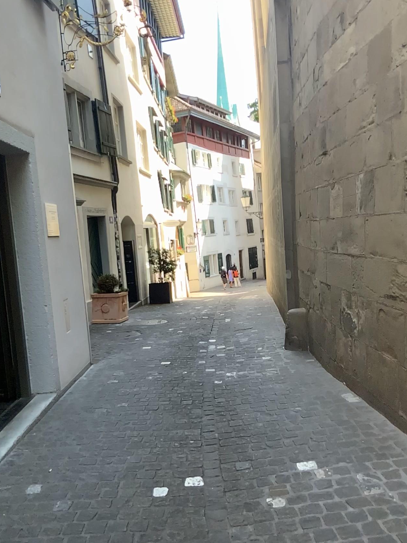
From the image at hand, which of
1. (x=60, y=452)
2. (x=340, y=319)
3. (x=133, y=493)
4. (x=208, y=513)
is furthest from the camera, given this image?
(x=340, y=319)

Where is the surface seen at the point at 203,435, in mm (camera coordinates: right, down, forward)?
(-2, 1103, 3476)

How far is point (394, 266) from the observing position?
3.21 metres

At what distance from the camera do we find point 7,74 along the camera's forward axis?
3.88 meters

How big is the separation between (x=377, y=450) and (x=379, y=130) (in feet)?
6.45

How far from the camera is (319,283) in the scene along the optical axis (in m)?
4.95

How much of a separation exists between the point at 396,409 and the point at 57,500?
2057mm

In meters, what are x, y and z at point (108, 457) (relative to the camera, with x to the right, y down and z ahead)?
(-0.58, 1.14, 3.19)

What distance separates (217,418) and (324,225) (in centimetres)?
200

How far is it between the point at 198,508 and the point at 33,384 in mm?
2382

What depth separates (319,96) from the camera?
4630mm

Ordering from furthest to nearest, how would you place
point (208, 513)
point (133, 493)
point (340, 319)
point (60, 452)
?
point (340, 319)
point (60, 452)
point (133, 493)
point (208, 513)

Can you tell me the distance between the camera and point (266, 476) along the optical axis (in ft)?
9.18

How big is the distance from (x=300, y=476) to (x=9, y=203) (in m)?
3.14

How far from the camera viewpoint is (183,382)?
4.77 metres

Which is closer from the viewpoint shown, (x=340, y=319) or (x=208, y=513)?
(x=208, y=513)

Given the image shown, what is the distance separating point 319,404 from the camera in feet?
12.7

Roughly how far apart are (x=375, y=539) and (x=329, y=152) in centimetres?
312

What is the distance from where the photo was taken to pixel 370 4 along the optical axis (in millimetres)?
3416

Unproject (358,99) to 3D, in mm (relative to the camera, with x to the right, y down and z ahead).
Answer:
(1094, -1220, 3637)

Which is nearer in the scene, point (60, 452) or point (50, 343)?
point (60, 452)

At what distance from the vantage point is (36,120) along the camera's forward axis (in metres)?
4.44
